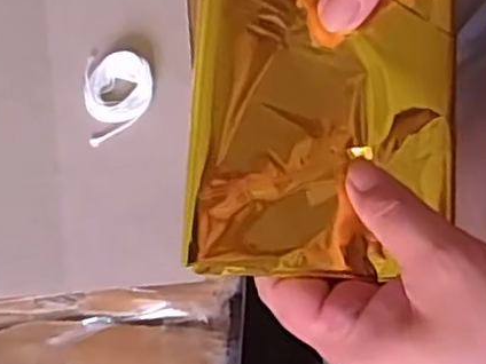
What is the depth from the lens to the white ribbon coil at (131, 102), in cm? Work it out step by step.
Edges: (113, 51), (112, 137)
Actual span across the view ≈ 3.8 cm
Apparent span = √((113 - 112)² + (137 - 51)²) = 86 px
Focal length ≈ 780 px
Distance from the camera = focal length · actual span / apparent span = 780 · 3.8 / 86 = 34.5 cm
